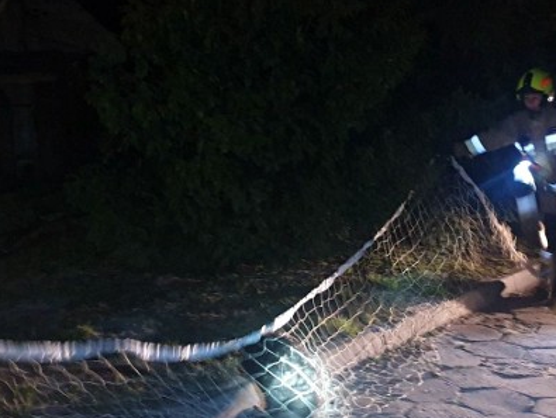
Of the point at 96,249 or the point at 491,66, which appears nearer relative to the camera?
the point at 96,249

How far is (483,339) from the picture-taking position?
683 centimetres

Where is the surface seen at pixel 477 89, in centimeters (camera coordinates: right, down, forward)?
(249, -149, 1122)

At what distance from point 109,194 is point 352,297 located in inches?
99.7

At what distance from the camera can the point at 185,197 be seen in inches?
323

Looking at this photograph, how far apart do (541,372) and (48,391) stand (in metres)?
3.16

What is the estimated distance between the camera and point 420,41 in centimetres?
830

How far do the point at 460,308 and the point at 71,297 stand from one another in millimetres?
3273

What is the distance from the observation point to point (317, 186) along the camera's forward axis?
27.0ft

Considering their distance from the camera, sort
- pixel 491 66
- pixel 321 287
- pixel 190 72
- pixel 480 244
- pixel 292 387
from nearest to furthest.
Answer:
pixel 292 387
pixel 321 287
pixel 190 72
pixel 480 244
pixel 491 66

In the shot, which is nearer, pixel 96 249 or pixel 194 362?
pixel 194 362

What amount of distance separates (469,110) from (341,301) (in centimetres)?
331

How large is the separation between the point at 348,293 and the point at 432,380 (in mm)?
1839

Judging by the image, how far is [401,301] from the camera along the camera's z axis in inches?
288

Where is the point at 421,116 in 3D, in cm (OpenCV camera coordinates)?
(149, -96, 937)

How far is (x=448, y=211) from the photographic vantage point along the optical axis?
9455 millimetres

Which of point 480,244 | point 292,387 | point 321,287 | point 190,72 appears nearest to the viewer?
point 292,387

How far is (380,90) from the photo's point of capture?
26.6 feet

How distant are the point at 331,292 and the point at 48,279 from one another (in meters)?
2.65

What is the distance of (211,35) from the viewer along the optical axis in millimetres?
7803

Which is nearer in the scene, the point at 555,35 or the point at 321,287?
the point at 321,287

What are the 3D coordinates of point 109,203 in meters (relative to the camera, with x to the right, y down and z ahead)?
(-1.53, -0.05, 8.42)

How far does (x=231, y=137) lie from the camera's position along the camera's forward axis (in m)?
7.78
